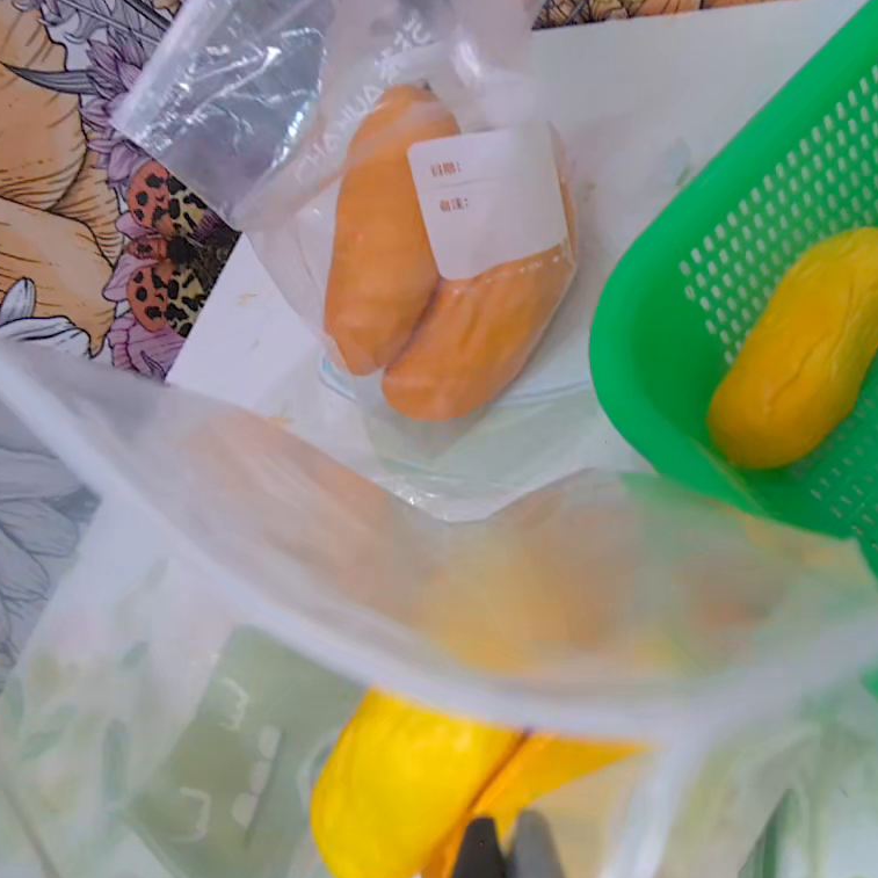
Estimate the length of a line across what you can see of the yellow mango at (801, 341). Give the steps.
True span ~ 5.2 cm
Edge pixels: (760, 318), (865, 377)
Apparent span = sqrt((865 - 760)**2 + (377 - 318)**2) = 120 px
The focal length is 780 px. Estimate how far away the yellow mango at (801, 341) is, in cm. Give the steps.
Depth = focal length * true span / apparent span = 780 * 5.2 / 120 = 33.8 cm
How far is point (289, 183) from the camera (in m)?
0.324
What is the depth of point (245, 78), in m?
0.306
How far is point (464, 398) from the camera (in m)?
0.454
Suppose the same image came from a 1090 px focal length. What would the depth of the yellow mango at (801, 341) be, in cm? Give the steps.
Depth = focal length * true span / apparent span = 1090 * 5.2 / 120 = 47.2 cm
